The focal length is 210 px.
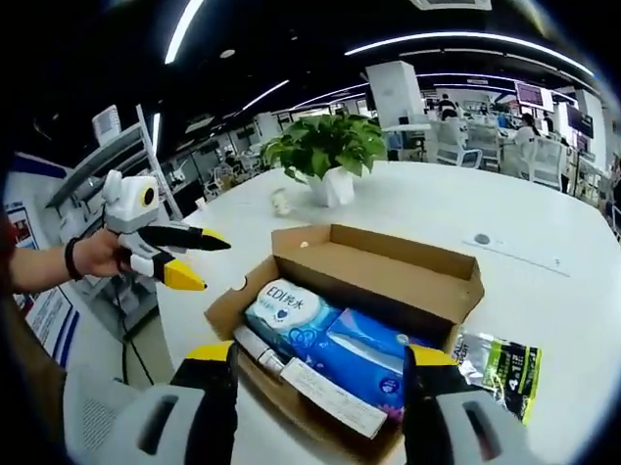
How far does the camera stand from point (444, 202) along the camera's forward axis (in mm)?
507

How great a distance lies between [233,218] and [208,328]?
59.9cm

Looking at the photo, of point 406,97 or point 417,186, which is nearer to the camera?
point 417,186

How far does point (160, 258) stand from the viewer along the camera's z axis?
178mm

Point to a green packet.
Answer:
[501, 369]

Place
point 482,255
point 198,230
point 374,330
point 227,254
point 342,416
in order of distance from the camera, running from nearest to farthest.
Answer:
point 342,416 → point 374,330 → point 198,230 → point 482,255 → point 227,254

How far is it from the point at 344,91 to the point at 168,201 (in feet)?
18.242

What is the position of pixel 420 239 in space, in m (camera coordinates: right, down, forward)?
(0.237, 0.011, 0.401)

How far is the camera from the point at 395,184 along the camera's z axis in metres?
0.704

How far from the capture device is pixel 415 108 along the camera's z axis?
3.901 metres

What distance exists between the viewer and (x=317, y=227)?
16.48 inches

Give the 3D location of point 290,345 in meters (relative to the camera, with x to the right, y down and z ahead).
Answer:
(-0.026, 0.136, 0.224)

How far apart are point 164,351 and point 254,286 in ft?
5.758

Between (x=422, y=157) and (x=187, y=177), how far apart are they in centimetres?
610.8

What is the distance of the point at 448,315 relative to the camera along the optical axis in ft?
0.519

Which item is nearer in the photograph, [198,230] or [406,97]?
[198,230]

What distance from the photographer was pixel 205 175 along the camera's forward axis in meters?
5.472

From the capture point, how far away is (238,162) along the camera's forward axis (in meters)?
5.472
